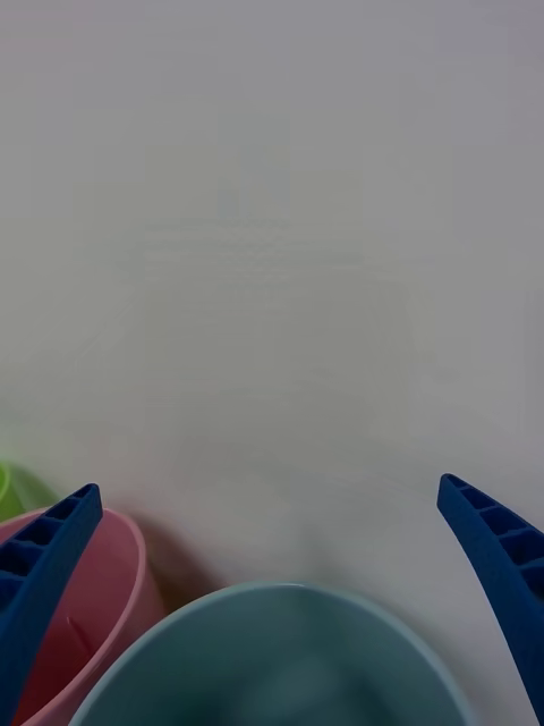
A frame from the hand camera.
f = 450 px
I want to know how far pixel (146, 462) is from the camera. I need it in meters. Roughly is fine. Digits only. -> 0.29
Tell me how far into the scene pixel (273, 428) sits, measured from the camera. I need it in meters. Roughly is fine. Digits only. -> 0.22
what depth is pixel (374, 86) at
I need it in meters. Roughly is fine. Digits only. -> 0.14
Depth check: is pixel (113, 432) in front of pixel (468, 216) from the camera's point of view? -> no
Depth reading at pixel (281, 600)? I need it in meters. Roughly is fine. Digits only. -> 0.23
